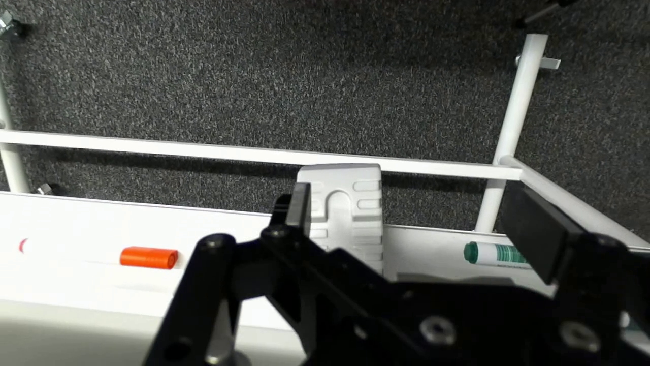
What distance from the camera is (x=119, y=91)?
0.94 meters

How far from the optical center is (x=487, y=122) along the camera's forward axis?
884mm

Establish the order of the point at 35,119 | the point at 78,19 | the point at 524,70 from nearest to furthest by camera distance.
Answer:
1. the point at 524,70
2. the point at 78,19
3. the point at 35,119

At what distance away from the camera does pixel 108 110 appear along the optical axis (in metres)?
0.96

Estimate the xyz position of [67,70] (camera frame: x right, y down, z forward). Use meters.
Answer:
(-0.680, -0.301, 0.938)

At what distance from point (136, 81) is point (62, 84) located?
215 mm

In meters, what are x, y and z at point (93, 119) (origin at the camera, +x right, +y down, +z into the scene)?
(-0.637, -0.176, 0.978)

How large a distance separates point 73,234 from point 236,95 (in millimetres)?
672

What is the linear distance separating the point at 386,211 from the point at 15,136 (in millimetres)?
933

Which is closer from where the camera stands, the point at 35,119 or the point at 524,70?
the point at 524,70

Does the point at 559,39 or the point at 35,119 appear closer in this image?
the point at 559,39

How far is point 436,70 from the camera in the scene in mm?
854

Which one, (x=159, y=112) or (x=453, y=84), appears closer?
(x=453, y=84)

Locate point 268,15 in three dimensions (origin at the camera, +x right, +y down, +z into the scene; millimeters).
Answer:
(-125, -407, 847)

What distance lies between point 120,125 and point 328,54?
0.61 meters

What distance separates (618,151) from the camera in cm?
88.2

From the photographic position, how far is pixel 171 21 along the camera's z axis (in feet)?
2.86

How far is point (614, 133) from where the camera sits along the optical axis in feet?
2.85

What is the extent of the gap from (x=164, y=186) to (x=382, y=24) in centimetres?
75.0

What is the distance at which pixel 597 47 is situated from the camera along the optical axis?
809 millimetres

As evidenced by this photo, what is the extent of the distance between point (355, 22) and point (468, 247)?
2.337 ft

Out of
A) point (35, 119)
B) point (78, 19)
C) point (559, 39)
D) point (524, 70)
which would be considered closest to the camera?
point (524, 70)

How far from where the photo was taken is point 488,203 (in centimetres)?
85.5
